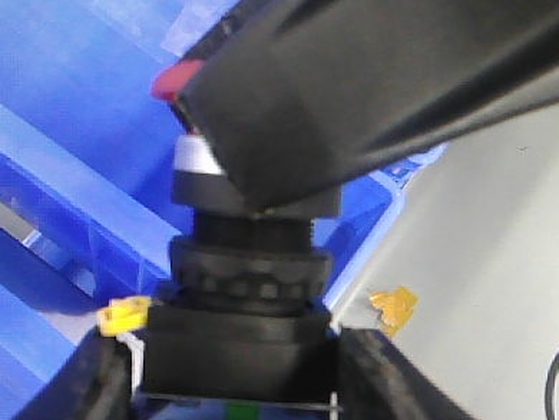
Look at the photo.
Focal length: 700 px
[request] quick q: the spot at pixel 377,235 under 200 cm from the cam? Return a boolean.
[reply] True
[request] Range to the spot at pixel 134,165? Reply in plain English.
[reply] 43.6 cm.
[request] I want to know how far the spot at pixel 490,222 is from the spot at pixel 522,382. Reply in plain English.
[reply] I'd say 29.5 cm.
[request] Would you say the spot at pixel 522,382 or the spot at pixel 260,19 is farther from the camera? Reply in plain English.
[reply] The spot at pixel 522,382 is more distant.
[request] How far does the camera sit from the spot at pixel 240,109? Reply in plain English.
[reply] About 10.5 cm from the camera.
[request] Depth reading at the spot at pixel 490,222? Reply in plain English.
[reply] That's 136.1 cm.
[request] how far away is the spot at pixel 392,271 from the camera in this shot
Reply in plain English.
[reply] Estimated at 129.4 cm.
